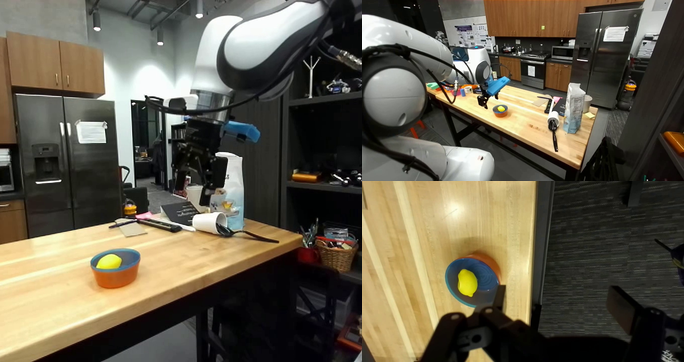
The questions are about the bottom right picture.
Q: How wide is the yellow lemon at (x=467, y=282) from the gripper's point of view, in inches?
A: 1.6 in wide.
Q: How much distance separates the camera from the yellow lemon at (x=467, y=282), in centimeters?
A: Depth: 37.6 cm.
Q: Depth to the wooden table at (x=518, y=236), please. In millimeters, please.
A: About 368 mm.
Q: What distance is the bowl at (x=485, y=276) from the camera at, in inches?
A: Looks like 15.3 in.
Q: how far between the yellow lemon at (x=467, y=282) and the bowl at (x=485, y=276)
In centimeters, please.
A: It comes to 3.8 cm.
